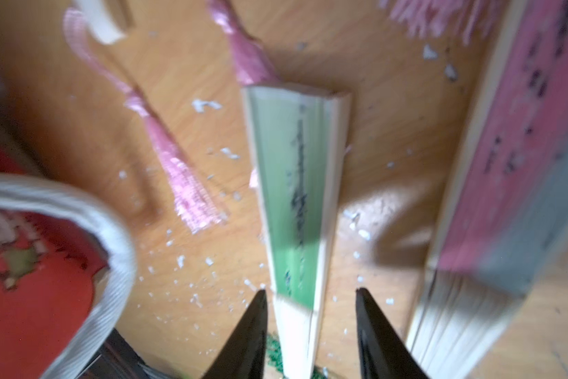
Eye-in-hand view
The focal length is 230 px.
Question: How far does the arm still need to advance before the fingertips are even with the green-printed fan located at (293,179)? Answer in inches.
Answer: around 0.7 in

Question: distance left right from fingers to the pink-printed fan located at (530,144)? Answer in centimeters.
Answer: 5.9 cm to the right

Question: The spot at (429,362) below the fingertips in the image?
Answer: yes

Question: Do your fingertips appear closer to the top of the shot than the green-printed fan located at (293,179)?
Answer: no

